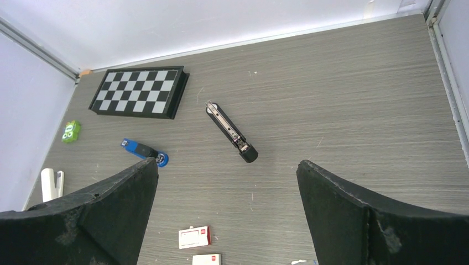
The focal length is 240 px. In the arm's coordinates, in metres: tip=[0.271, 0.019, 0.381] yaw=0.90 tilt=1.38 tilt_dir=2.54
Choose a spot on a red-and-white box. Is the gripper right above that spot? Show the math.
Red-and-white box: at (194, 237)
Where the gripper would land: (291, 230)
Gap right in the image ~ -0.198 m
Gap up in the image ~ -0.008 m
Image right, in the arm's axes = (cos(yaw), sin(yaw)) = (cos(0.90), sin(0.90)) = (0.622, 0.783)
Image up, in the arm's axes = (-sin(yaw), cos(yaw)) = (-0.783, 0.622)
Move = gap right * image right + gap up * image up = -0.198 * (0.622, 0.783) + (-0.008) * (-0.783, 0.622) = (-0.117, -0.160) m
New position = tip + move = (0.271, 0.019) + (-0.117, -0.160) = (0.154, -0.141) m
Distance to move = sqrt((-0.117)**2 + (-0.160)**2) = 0.198 m
Lined up (within 0.02 m)? 0.198 >= 0.02, so no
